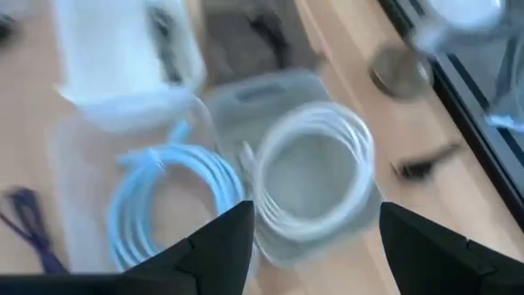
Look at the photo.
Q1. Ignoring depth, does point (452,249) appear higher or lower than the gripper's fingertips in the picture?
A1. In the picture, point (452,249) appears lower than the gripper's fingertips.

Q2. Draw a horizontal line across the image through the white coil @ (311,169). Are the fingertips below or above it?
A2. The fingertips appear below the white coil @ (311,169) in the image.

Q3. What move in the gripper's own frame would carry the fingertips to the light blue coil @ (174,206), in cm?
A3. Shift 14.5 centimetres left, 10.9 centimetres down and 20.5 centimetres forward.

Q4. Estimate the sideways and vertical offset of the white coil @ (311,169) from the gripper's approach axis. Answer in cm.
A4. In the gripper's frame, pointing the fingers straight at the white coil @ (311,169) calls for a shift of 1.5 centimetres right and 8.9 centimetres down.

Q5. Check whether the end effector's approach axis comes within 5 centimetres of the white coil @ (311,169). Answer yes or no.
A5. no

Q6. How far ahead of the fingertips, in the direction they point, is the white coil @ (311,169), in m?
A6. I'd say 0.267 metres.

